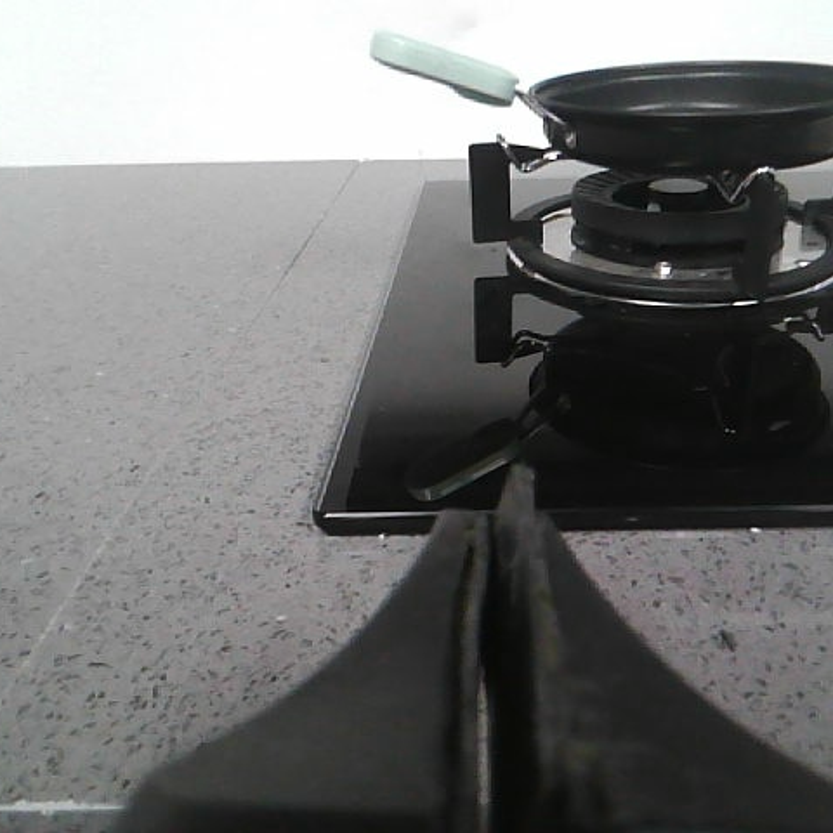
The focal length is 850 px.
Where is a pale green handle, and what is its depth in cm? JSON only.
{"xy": [476, 78], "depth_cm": 36.6}
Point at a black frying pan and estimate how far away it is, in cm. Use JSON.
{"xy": [618, 131], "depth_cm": 35.9}
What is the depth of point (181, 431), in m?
0.306
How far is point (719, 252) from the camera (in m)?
0.404
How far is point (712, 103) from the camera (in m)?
0.481
